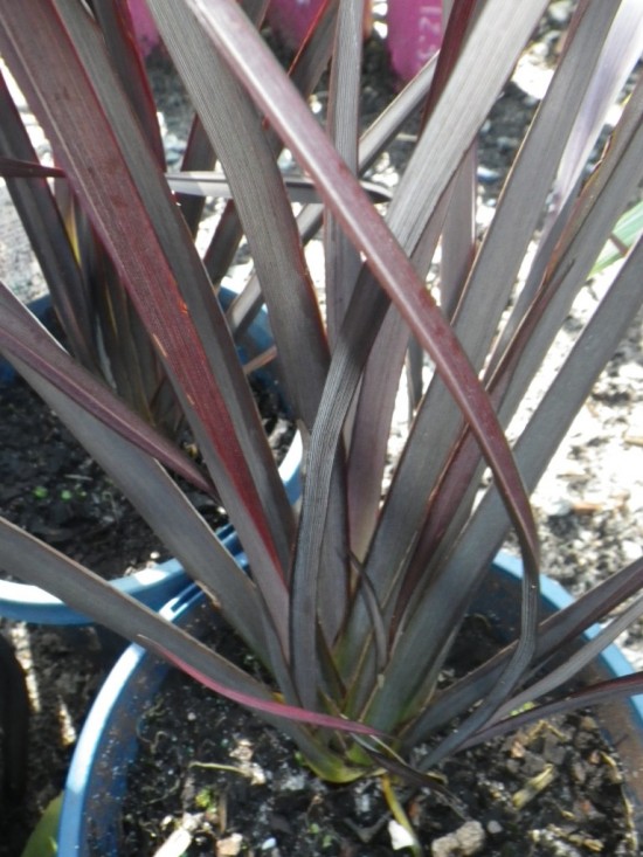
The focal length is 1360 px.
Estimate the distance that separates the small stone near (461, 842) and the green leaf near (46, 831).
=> approximately 16.4 cm
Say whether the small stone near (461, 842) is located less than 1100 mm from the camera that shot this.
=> yes
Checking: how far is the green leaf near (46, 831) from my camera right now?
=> approximately 51.5 cm
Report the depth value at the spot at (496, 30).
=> approximately 30.4 cm
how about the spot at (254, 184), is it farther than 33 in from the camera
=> no
